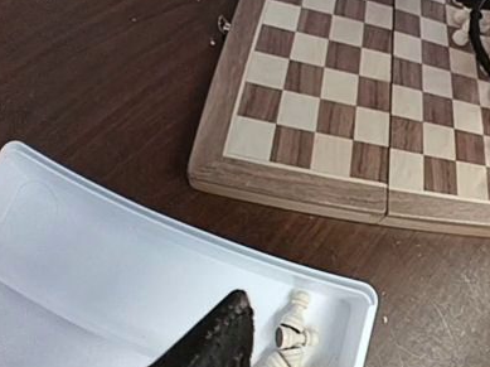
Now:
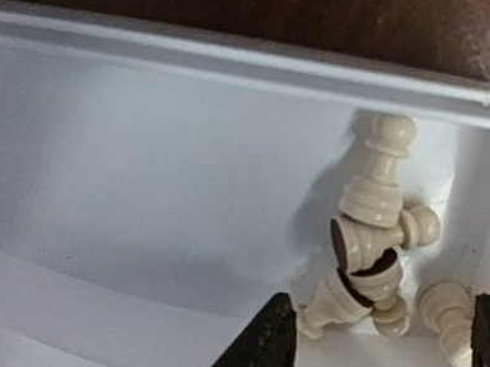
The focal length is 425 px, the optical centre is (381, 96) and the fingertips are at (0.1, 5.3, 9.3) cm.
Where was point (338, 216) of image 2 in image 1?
[280, 325]
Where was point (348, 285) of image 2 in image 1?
[281, 354]
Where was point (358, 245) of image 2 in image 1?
[287, 335]
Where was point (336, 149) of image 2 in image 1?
[281, 303]
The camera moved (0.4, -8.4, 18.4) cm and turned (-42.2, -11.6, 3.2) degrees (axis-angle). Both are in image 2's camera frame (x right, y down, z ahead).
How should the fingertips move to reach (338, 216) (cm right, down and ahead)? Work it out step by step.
Same point in image 1: (280, 325)
Lens distortion: too large to triangulate
Depth ≈ 10.2 cm
Right of the camera = (x − centre x) × depth / focal length = (338 − 381) × 10.2 / 425 = -1.0 cm
Down from the camera = (y − centre y) × depth / focal length = (216 − 96) × 10.2 / 425 = 2.9 cm
Offset = (right, down, depth) − fingertips = (-1.0, 2.9, 10.2) − (0.1, 5.3, 9.3) = (-1.1, -2.4, 0.9) cm
Would closing now pinch that exact spot? no
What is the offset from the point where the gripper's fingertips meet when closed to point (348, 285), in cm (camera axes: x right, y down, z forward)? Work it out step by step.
Same point in image 1: (281, 354)
Lens distortion: too large to triangulate
Depth ≈ 10.4 cm
Right of the camera ≈ -0.9 cm
Down from the camera ≈ 5.0 cm
Offset = (right, down, depth) − fingertips = (-0.9, 5.0, 10.4) − (0.1, 5.3, 9.3) = (-1.0, -0.3, 1.1) cm
Would closing now pinch that exact spot? maybe
